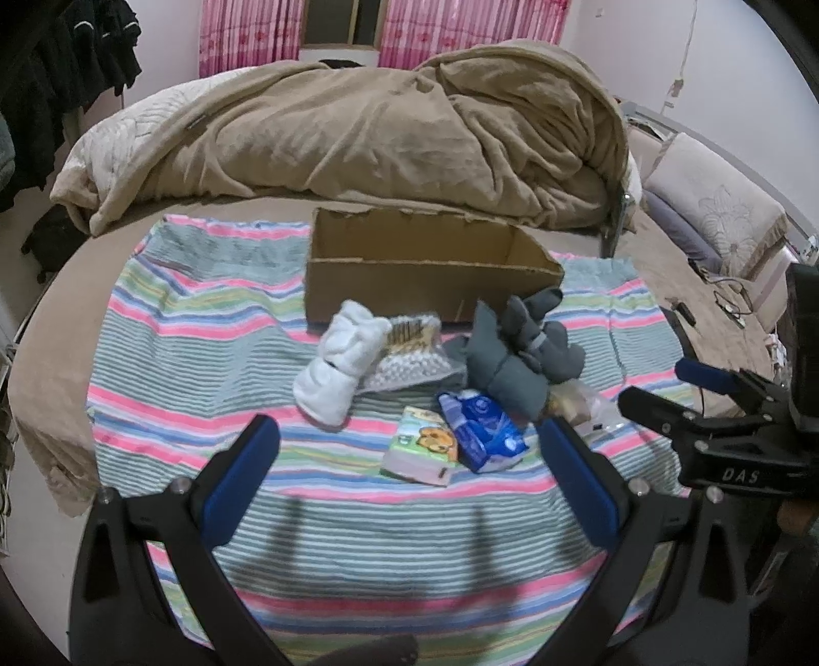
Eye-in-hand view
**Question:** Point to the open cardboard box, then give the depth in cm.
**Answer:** (430,292), 27 cm

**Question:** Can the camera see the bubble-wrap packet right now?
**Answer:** yes

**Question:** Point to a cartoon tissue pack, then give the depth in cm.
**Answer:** (423,454), 19 cm

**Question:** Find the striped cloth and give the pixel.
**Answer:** (205,359)

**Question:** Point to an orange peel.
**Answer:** I don't see the orange peel anywhere in the frame.

